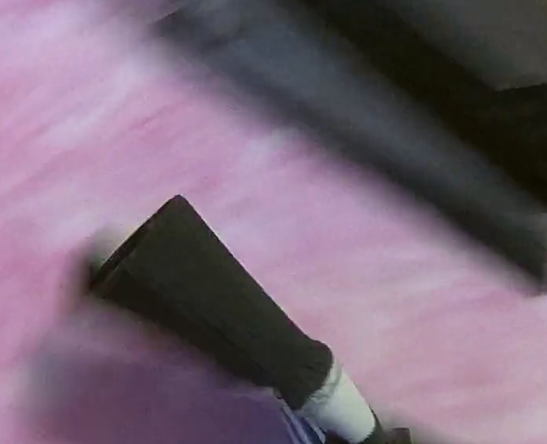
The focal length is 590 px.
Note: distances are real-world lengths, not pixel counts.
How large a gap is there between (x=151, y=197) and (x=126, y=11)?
0.17m

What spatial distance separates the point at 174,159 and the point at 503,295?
0.20 m

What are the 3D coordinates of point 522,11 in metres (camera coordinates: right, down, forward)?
(0.122, -0.112, 0.268)

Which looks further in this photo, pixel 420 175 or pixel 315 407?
pixel 420 175

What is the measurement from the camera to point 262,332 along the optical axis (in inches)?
4.99

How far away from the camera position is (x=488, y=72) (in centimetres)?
29.7

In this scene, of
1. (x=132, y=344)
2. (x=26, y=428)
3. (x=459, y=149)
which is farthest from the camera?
(x=459, y=149)

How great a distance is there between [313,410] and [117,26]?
1.014 feet

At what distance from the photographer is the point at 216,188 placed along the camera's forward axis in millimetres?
299

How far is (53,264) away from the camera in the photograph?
23.7 cm

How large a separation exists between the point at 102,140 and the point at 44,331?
0.11 meters

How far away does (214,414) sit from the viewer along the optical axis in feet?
0.71

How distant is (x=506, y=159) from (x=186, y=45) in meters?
0.21

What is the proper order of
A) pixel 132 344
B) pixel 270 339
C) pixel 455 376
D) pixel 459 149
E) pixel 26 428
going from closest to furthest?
pixel 270 339 → pixel 26 428 → pixel 132 344 → pixel 455 376 → pixel 459 149

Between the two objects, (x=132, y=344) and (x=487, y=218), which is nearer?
(x=132, y=344)

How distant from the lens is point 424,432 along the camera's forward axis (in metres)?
0.24

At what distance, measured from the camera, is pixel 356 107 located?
0.34 meters

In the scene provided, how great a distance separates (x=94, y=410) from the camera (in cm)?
20.1

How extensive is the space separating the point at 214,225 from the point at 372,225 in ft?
0.30

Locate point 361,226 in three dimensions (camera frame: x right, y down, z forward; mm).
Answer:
(47, 2, 318)

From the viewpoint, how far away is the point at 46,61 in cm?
31.8

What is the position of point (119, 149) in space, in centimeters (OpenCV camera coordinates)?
(-7.9, -3.8, 29.3)

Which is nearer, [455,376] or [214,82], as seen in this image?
[455,376]
